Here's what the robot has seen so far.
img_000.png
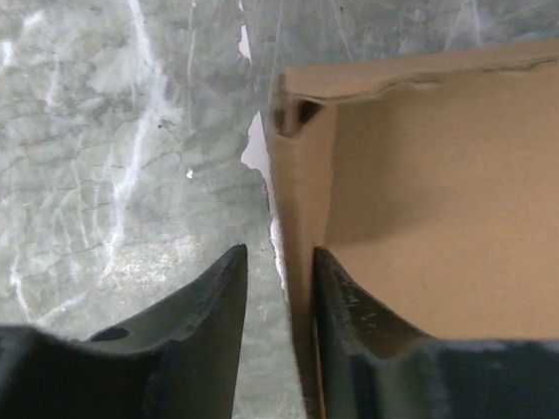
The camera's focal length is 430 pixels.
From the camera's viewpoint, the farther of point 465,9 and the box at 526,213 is the box at 526,213.
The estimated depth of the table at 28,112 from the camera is 15.4 cm.
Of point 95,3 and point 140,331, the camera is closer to point 140,331.
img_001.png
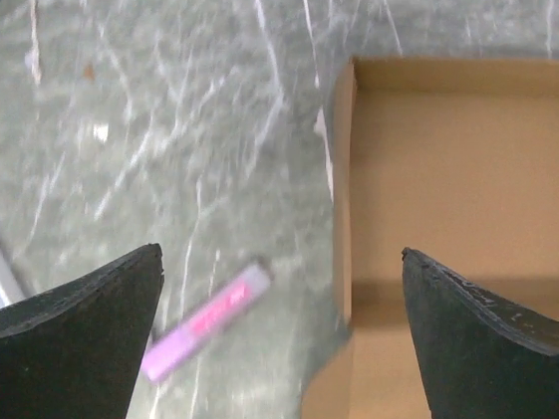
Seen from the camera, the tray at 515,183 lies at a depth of 36.2 cm.
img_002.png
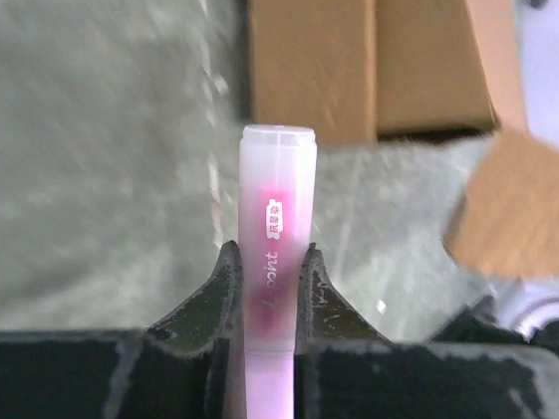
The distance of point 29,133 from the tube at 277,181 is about 10.8 cm.
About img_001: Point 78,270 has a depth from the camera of 34.9 cm.
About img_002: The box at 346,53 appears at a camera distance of 19.3 cm.
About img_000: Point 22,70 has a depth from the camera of 14.8 cm.
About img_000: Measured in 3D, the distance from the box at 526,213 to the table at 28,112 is 19.0 cm.
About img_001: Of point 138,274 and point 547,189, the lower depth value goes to point 138,274.
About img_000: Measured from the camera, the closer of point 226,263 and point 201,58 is point 226,263.
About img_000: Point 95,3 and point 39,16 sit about 1.9 cm from each other.
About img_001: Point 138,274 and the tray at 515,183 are 34.1 cm apart.
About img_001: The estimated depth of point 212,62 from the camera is 35.8 cm.
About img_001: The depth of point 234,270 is 35.3 cm.
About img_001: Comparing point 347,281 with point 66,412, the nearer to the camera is point 66,412.
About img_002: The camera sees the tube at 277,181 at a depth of 11.7 cm.
